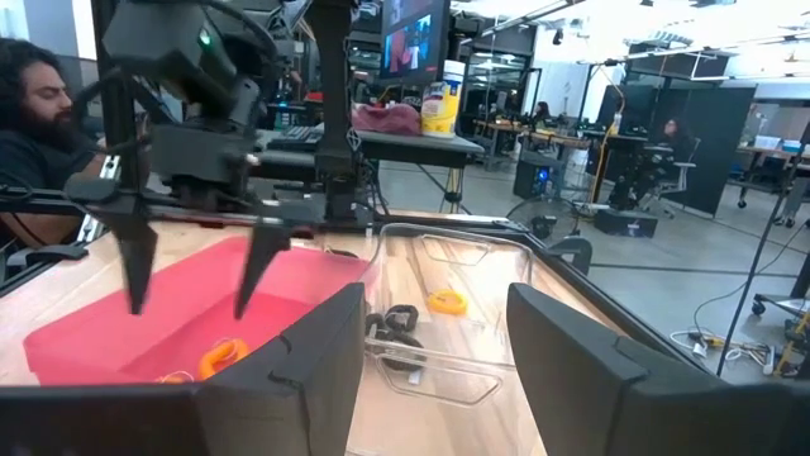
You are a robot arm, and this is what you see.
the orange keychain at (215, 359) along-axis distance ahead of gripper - 20.9cm.
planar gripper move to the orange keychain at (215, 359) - Left by 17.9cm, then down by 18.3cm.
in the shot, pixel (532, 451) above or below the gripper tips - Below.
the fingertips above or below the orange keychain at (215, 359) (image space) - Above.
